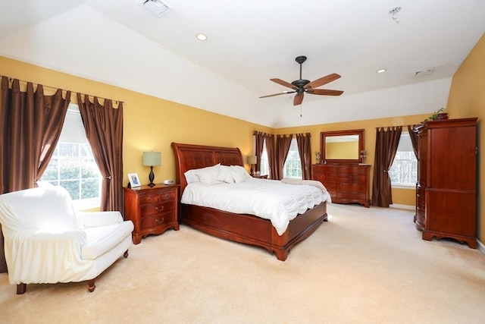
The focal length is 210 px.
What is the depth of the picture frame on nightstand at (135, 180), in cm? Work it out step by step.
Edges: (132, 173), (136, 188)
True size ≈ 26.9 cm
Size in the image = √((136 − 132)² + (188 − 173)²) = 16 px
Distance from the camera = focal length × true size ÷ size in the image = 210 × 26.9 ÷ 16 = 353.1 cm
